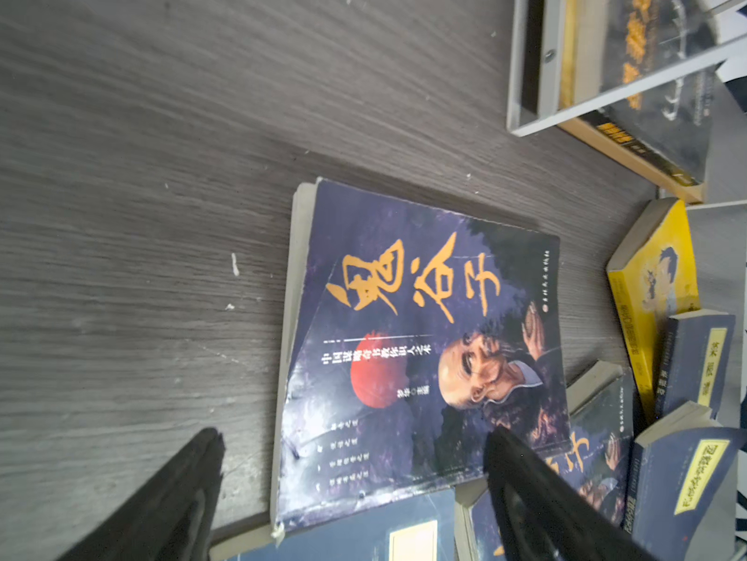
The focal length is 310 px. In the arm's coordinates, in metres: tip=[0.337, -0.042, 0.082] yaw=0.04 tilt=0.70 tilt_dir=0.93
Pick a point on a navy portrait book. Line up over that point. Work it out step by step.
Navy portrait book: pixel (416, 340)
Where the gripper would land: (294, 397)
Gap right in the picture: about 0.072 m
Gap up in the picture: about 0.018 m
Picture right, in the arm's axes = (cos(yaw), sin(yaw)) = (cos(0.04), sin(0.04)) = (0.999, 0.040)
Picture up, in the arm's axes = (-sin(yaw), cos(yaw)) = (-0.040, 0.999)
Move = gap right * picture right + gap up * picture up = 0.072 * (0.999, 0.040) + 0.018 * (-0.040, 0.999) = (0.071, 0.021) m
Goal = tip + move = (0.337, -0.042) + (0.071, 0.021) = (0.408, -0.021) m
Length of the move = sqrt(0.071^2 + 0.021^2) = 0.074 m
Lined up already (within 0.02 m)? 0.074 >= 0.02, so no
